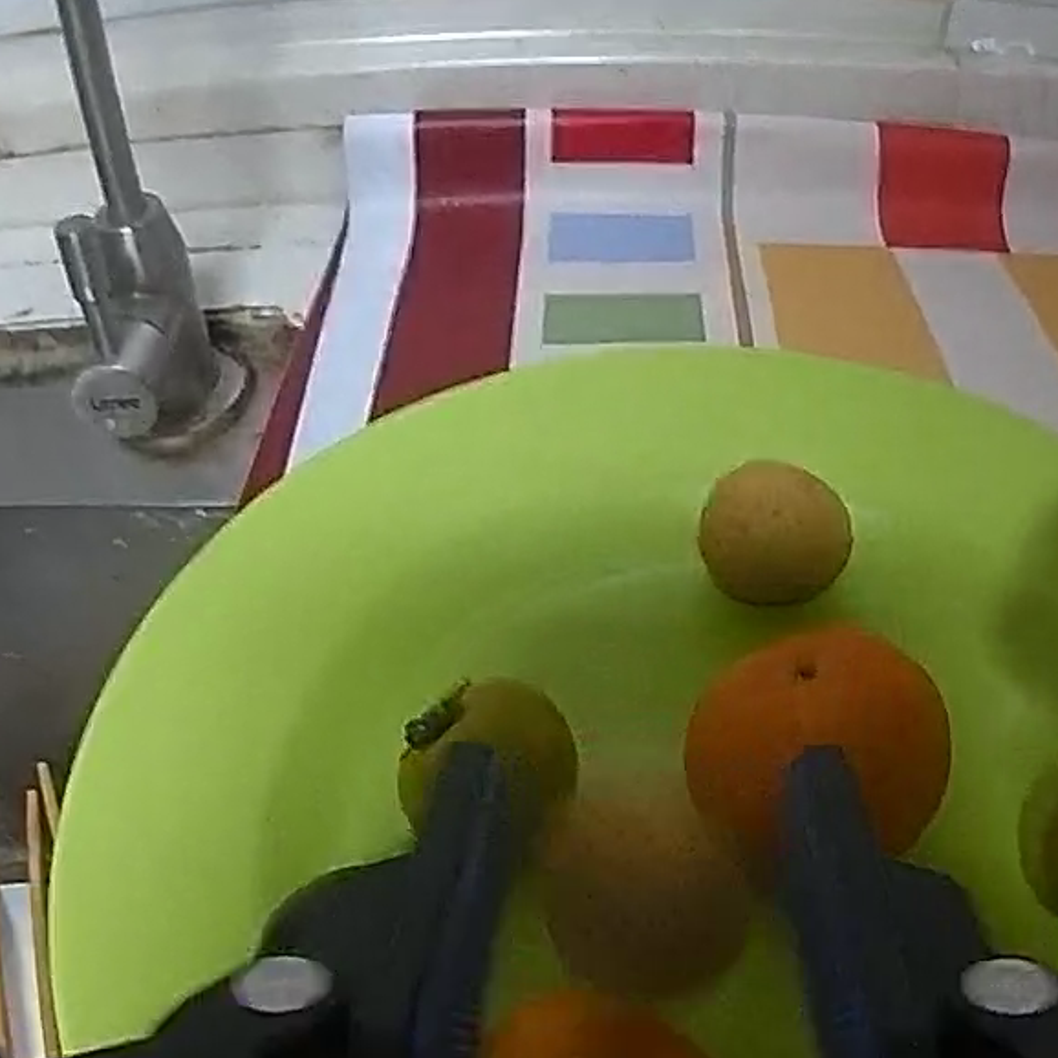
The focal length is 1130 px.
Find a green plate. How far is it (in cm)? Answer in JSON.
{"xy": [220, 712], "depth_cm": 18.2}
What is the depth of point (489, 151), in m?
0.313
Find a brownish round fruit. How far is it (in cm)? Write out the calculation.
Location: (645, 892)
Edge pixels: (547, 924), (740, 855)
Size in the image = √((740 − 547)² + (924 − 855)²) = 205 px
Physical size ≈ 3.1 cm
Depth = focal length × physical size / size in the image = 1130 × 3.1 / 205 = 17.1 cm
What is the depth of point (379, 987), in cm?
7.1
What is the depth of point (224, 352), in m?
0.290
